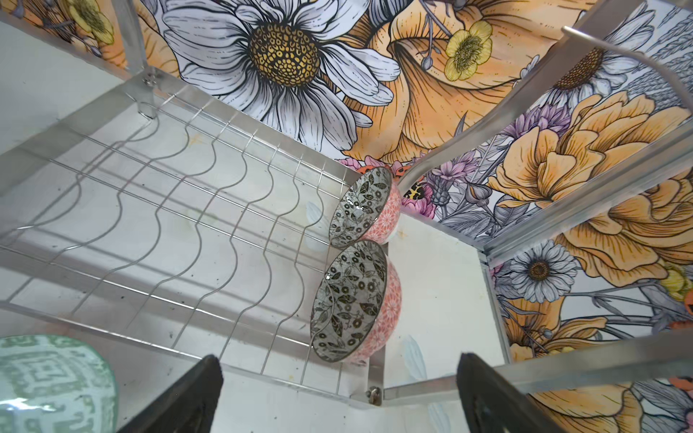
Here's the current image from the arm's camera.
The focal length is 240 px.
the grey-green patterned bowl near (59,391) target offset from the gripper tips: 21 cm left, 9 cm down, 5 cm forward
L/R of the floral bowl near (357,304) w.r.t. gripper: right
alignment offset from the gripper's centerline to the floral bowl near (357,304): 2 cm right, 12 cm down
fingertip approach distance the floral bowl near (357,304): 16 cm
